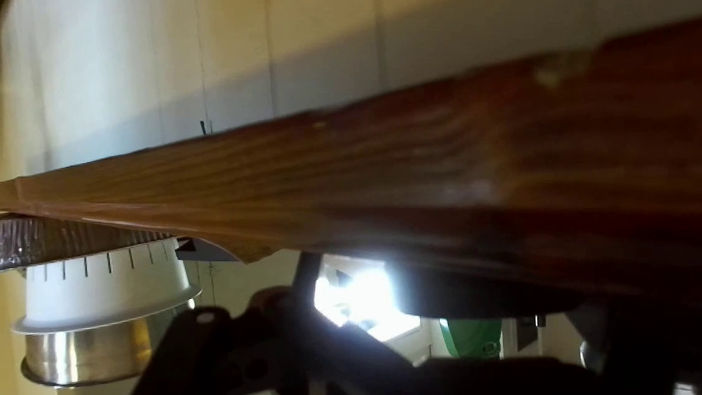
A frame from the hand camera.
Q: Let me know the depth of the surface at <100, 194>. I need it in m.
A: Somewhere near 0.248 m.
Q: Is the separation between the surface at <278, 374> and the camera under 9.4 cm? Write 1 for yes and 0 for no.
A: 0
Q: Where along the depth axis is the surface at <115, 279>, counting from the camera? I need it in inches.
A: I'd estimate 24.5 in.
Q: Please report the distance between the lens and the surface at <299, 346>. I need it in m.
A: I'd say 0.115 m.
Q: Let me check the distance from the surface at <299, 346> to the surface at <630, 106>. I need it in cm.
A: Close to 8.9 cm.
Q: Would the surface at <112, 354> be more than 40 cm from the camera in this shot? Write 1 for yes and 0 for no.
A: 1
